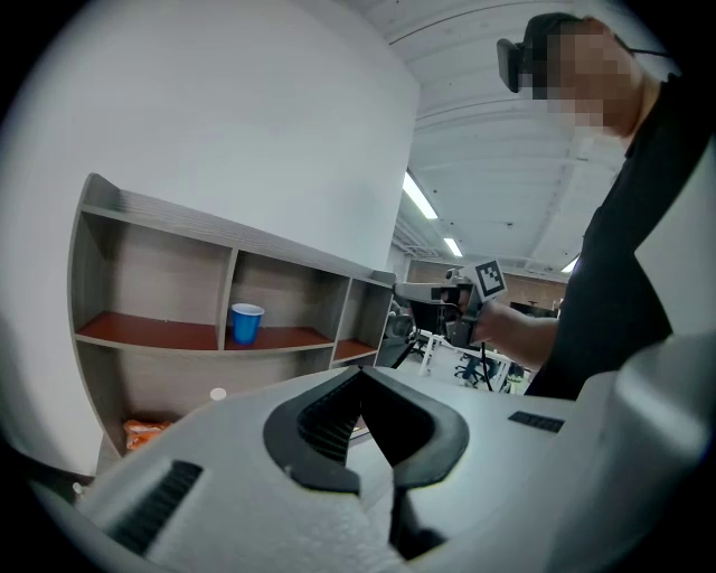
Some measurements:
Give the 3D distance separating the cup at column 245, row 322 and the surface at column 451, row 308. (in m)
Straight line: 0.41 m.
